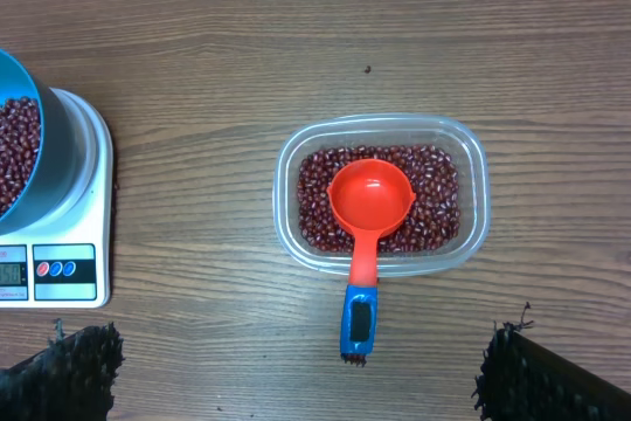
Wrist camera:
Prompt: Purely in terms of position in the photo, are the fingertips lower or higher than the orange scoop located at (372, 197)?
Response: lower

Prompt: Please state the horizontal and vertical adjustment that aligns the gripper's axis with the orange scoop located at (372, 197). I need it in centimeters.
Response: right: 5.3 centimeters; down: 4.9 centimeters

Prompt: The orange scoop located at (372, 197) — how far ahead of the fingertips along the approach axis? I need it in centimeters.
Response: 21.6 centimeters

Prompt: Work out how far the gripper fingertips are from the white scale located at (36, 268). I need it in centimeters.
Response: 38.3 centimeters

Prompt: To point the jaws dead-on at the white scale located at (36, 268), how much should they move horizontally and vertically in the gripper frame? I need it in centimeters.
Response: left: 26.7 centimeters; down: 13.6 centimeters

